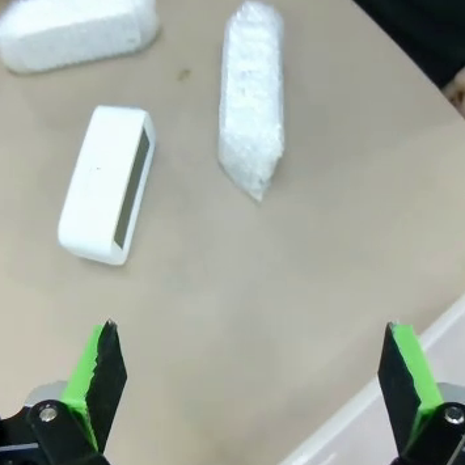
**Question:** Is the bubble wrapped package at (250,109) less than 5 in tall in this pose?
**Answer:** Yes

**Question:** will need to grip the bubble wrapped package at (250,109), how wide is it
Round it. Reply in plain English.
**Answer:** My estimate is 2 in.

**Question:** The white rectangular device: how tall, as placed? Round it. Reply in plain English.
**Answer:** I'd say 3 in.

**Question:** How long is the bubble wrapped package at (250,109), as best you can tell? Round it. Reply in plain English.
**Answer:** Around 8 in, longest side.

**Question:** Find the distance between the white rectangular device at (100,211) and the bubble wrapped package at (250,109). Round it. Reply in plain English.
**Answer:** My estimate is 6 in.

